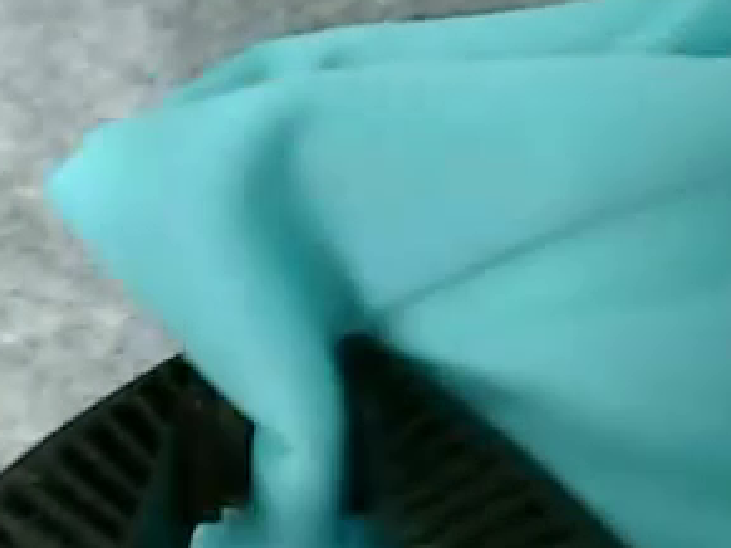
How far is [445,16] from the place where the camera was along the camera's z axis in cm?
10.9

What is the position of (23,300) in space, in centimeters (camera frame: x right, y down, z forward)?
(-3.5, 0.3, 11.7)

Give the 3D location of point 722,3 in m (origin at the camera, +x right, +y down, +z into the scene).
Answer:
(0.034, -0.026, 0.111)

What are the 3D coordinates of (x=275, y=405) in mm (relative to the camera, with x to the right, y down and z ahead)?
(-9, 14, 118)

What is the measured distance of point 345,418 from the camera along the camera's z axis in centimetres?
12.1

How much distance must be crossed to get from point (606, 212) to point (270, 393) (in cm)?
3.9

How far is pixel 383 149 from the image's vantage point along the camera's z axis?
0.11 meters

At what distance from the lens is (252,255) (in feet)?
0.38

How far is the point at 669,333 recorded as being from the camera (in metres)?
0.12

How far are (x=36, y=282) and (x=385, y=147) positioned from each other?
0.127 ft

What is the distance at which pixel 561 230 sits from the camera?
120 mm

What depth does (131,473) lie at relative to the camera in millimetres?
109

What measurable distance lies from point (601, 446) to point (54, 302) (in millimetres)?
62

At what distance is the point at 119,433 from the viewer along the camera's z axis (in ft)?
0.37

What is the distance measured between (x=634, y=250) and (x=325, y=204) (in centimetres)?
3.3

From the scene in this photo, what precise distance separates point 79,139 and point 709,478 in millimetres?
79

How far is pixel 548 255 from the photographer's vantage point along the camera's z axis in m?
0.12
